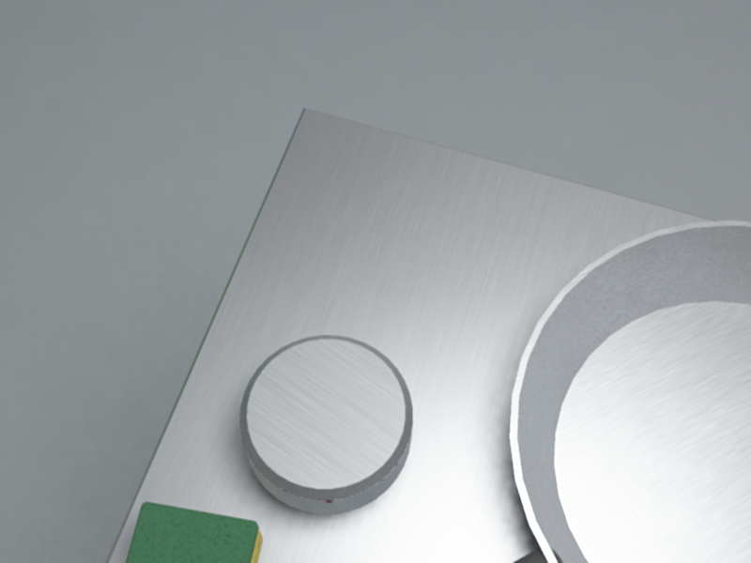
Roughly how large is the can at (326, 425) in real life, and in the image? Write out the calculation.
True span ≈ 8.7 cm
Endpoints: (326, 335), (326, 513)
Span in pixels = 513 - 335 = 178 px
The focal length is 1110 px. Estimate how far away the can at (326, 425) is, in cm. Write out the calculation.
Distance = focal length · true span / span in pixels = 1110 · 8.7 / 178 = 54.3 cm
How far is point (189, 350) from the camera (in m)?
1.261
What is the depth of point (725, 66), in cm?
144.3
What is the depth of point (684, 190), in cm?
135.8
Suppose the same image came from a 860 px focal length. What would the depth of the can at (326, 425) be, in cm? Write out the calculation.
Distance = focal length · true span / span in pixels = 860 · 8.7 / 178 = 42.0 cm
